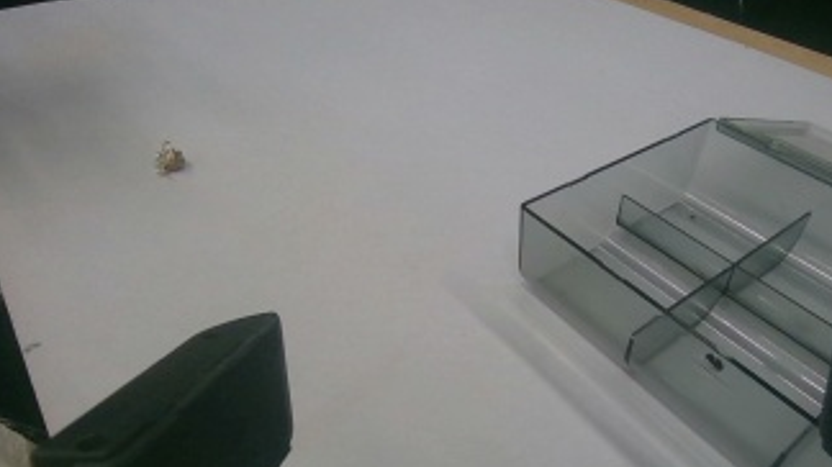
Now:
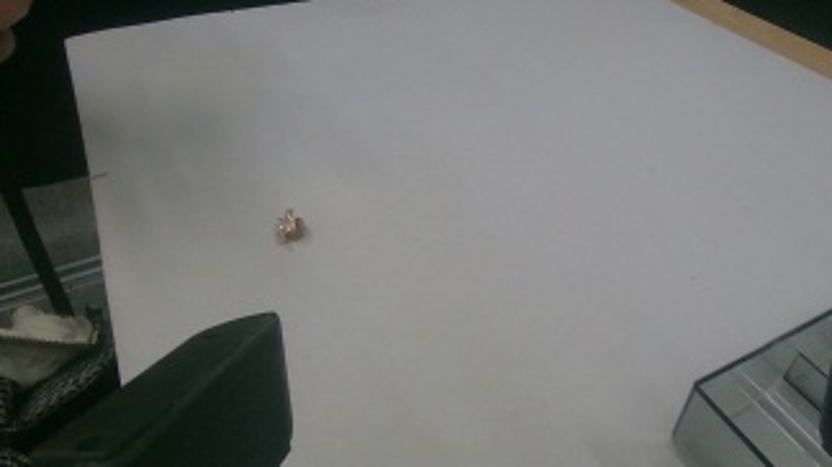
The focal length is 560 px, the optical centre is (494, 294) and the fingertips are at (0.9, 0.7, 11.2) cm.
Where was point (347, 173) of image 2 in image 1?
[224, 115]
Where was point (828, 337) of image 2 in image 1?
[644, 181]
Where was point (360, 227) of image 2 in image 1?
[238, 155]
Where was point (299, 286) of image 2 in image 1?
[181, 207]
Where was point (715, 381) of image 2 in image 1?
[542, 202]
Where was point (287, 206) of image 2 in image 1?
[164, 141]
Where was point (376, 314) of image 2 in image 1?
[256, 220]
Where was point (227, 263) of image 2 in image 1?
[107, 194]
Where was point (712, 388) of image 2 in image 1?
[542, 209]
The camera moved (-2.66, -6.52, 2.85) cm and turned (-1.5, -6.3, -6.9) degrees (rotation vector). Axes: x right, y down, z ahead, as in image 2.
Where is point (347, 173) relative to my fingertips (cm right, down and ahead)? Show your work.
Match in image 1: (224, 115)
Lens distortion: small
Without the rotation = (224, 115) rotated by (1.5, 6.3, 6.9) degrees = (317, 80)
Shift in y = 80 - 173 = -93 px
Pixels from centre = 80 - 294 = -214 px
Depth = (focal length * move down - pixels from centre * move ahead) / shift = (560 * (-6.52) - (-214) * 2.85) / (-93) = (-3651.2 - (-609.9)) / (-93) = -3041.3 / (-93) = 32.7 cm
Right of the camera = (x - centre x) * depth / focal length = (347 - 494) * 32.7 / 560 = -8.6 cm
Down from the camera = (y - centre y) * depth / focal length = (173 - 294) * 32.7 / 560 = -7.1 cm
From the fingertips = (right, down, depth) - fingertips = (-8.6, -7.1, 32.7) - (0.9, 0.7, 11.2) = (-9.5, -7.8, 21.5) cm
Is that point where the fingertips would close? no
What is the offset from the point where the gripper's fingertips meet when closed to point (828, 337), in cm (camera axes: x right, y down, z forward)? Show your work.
Match in image 1: (644, 181)
Lens distortion: small
Without the rotation = (644, 181) rotated by (1.5, 6.3, 6.9) degrees = (727, 185)
Shift in y = 185 - 337 = -152 px
Pixels from centre = 185 - 294 = -109 px
Depth = (focal length * move down - pixels from centre * move ahead) / shift = (560 * (-6.52) - (-109) * 2.85) / (-152) = (-3651.2 - (-310.65)) / (-152) = -3340.55 / (-152) = 22.0 cm
Right of the camera = (x - centre x) * depth / focal length = (828 - 494) * 22.0 / 560 = 13.1 cm
Down from the camera = (y - centre y) * depth / focal length = (337 - 294) * 22.0 / 560 = 1.7 cm
From the fingertips = (right, down, depth) - fingertips = (13.1, 1.7, 22.0) - (0.9, 0.7, 11.2) = (12.2, 1.0, 10.8) cm
Is that point where the fingertips would close? no
